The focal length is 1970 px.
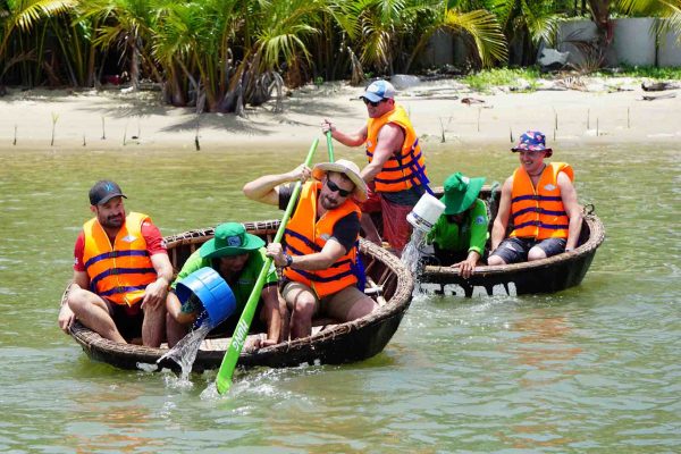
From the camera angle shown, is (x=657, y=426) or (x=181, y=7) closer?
(x=657, y=426)

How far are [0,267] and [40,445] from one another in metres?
6.92

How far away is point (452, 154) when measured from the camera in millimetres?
28809

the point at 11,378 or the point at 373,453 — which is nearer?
the point at 373,453

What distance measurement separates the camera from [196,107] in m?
33.0

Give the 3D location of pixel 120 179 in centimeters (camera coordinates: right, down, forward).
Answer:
(-279, -60, 2494)

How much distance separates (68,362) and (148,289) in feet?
3.96

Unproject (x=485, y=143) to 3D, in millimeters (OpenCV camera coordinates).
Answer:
(2284, -1317, 31036)

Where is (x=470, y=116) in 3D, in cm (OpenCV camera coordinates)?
(219, -187, 3314)

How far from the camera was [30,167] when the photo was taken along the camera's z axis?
26.9 m

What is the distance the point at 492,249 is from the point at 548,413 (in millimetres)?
5266

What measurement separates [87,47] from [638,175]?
1439cm

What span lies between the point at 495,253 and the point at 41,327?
141 inches

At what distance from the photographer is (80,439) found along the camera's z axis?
31.9ft

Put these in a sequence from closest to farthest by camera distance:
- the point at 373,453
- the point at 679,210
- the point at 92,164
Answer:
the point at 373,453 < the point at 679,210 < the point at 92,164

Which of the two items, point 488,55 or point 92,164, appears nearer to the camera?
point 92,164

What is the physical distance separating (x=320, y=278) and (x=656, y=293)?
153 inches

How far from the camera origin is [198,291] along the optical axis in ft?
34.3

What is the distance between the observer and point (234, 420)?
1011 centimetres

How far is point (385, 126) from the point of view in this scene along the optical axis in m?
14.4

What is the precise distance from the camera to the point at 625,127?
106 feet

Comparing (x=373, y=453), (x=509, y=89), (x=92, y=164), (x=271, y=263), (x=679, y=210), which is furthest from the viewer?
(x=509, y=89)

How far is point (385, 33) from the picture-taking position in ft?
114
